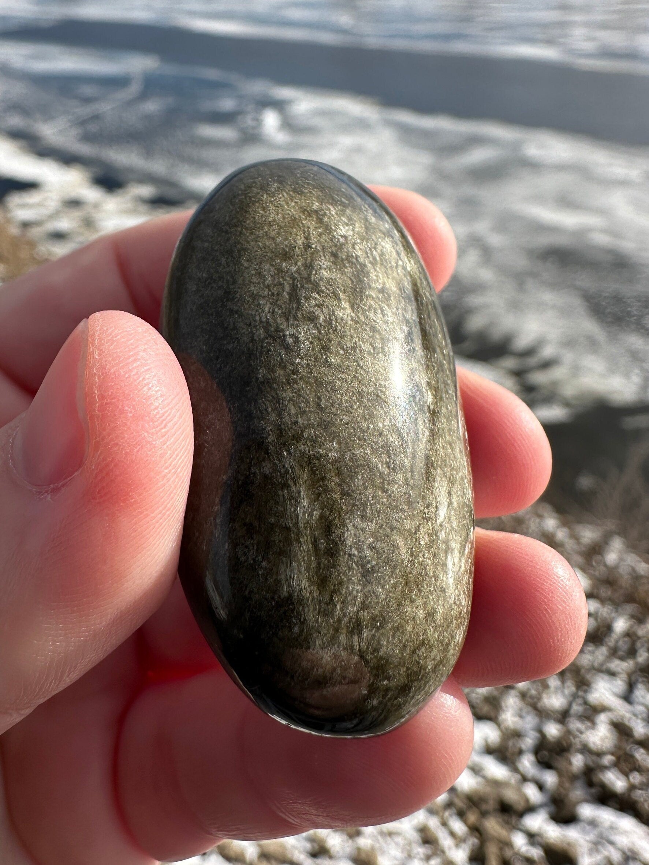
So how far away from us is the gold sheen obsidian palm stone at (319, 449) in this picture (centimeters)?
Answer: 11.5 centimeters
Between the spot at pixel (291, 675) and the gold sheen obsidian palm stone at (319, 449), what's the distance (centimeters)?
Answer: 2.3 centimeters
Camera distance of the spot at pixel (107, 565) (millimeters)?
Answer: 106 millimeters
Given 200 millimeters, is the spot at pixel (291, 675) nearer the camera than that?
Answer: yes
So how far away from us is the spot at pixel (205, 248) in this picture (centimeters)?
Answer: 12.6 centimeters
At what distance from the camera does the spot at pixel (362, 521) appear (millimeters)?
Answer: 115 millimeters
